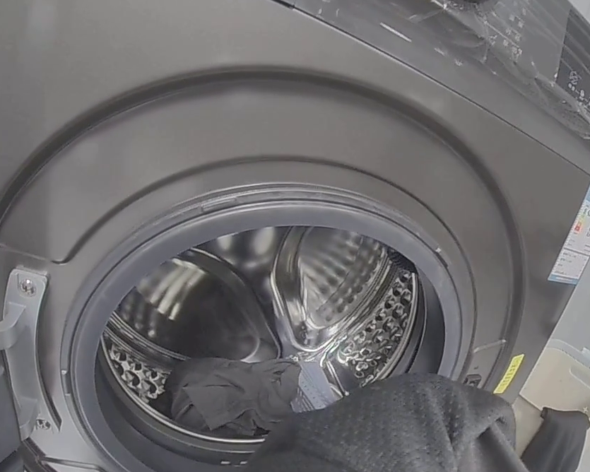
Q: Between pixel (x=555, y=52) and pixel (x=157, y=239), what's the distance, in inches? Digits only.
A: 11.7
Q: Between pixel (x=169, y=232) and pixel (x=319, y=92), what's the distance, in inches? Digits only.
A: 4.5
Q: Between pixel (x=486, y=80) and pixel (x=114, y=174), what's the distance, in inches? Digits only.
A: 9.2
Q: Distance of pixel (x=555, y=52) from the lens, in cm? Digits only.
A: 20.3
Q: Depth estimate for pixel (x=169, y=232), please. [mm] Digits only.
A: 216
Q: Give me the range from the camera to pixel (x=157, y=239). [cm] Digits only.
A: 21.6
